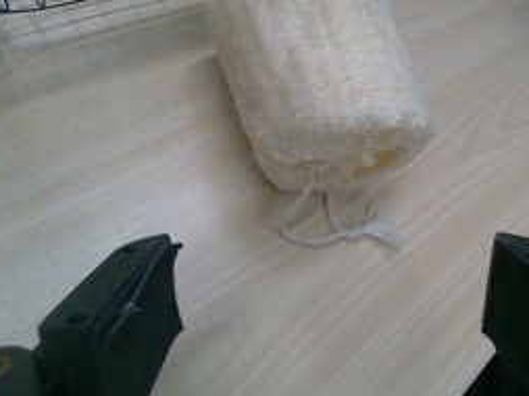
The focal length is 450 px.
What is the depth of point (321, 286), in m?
0.17
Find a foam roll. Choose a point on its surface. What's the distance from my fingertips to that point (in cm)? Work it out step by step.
Where the fingertips would meet: pixel (326, 263), depth ≈ 11.4 cm
Foam roll: pixel (328, 90), depth ≈ 13.4 cm
Ahead = object depth − fingertip depth = 13.4 − 11.4 = 2.0 cm
Right of the fingertips ≈ 0.2 cm
Down from the fingertips ≈ -5.0 cm
Straight-line distance = √(ahead² + right² + down²) = √(2.0² + 0.2² + (-5.0)²) = 5.4 cm
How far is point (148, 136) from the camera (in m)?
0.17
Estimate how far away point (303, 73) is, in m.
0.14
